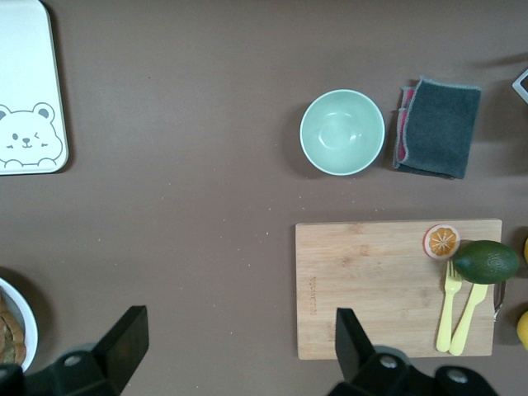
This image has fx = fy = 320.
Input: Are the gripper fingertips closer than 300 millimetres to the avocado at x=487, y=261?
Output: No
Input: What's the straight-line gap from fingertip to the green bowl at x=342, y=132 (mm)?
Output: My estimate: 386 millimetres.
Input: Still short of the orange slice at x=441, y=240 after the jaws advance 500 millimetres straight ahead?
Output: No
Input: Tell me the along-axis distance from the gripper's tips to the cutting board at x=371, y=289. I need it in mm.
Output: Close to 348 millimetres.
Input: Is the orange slice at x=441, y=240 to your left, gripper-wise?
Output: No
Input: sideways move needed to align with the cutting board at x=371, y=289 (mm)?
Output: Just about 189 millimetres to the right.
